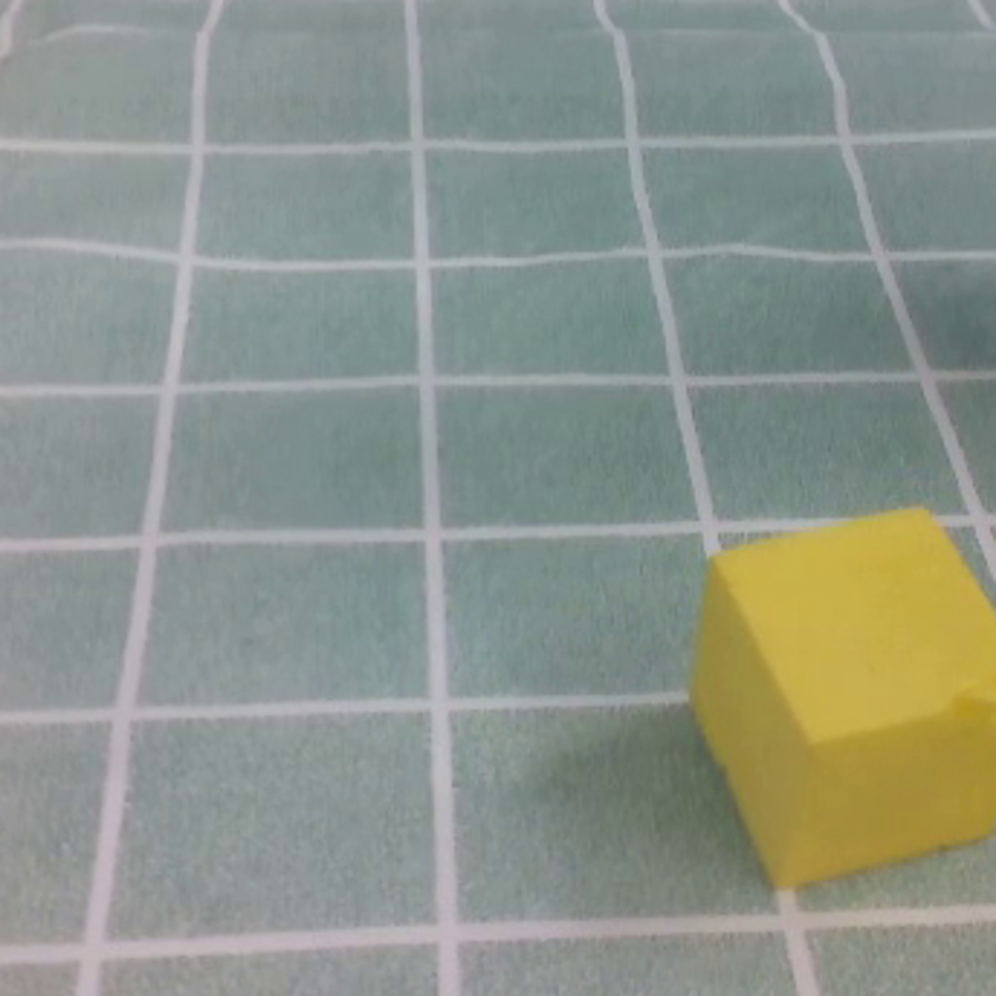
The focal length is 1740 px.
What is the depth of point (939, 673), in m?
0.229
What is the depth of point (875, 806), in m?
0.237
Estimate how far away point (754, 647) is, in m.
0.234
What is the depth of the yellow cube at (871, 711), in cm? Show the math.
True size ≈ 4.8 cm
Edge pixels: (825, 527), (908, 858)
Size in pixels = √((908 - 825)² + (858 - 527)²) = 341 px
Depth = focal length × true size / size in pixels = 1740 × 4.8 / 341 = 24.5 cm
